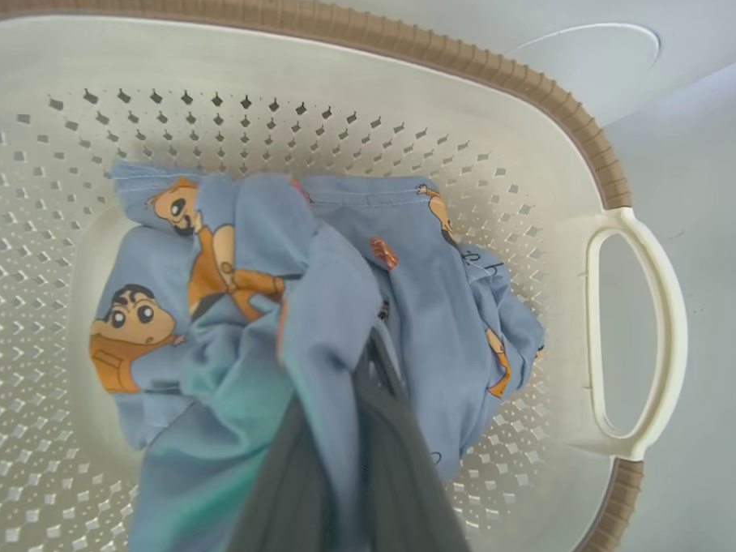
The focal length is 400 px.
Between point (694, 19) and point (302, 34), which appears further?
point (694, 19)

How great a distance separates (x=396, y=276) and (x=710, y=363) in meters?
0.400

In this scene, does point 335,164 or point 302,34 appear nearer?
point 302,34

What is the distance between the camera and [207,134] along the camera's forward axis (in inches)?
7.19

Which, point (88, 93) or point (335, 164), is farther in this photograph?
point (335, 164)

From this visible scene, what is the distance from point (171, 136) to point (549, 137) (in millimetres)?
170

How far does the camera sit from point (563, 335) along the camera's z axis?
19.5 centimetres

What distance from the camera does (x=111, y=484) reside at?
21.5 cm

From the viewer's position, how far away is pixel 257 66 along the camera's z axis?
14.6 centimetres

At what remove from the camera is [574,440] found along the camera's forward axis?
7.29 inches

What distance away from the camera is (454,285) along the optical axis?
16.7 cm

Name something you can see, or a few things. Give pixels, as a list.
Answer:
- clothes [329,293]
- basket [362,73]

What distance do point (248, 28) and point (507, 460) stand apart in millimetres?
225

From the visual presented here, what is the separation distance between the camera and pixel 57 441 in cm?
19.9

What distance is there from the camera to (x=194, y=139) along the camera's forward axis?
18.5cm

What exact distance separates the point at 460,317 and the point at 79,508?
0.208 metres

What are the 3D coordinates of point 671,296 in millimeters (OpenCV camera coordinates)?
(117, 8, 153)

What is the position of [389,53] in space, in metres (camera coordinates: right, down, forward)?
(0.008, -0.083, 0.146)
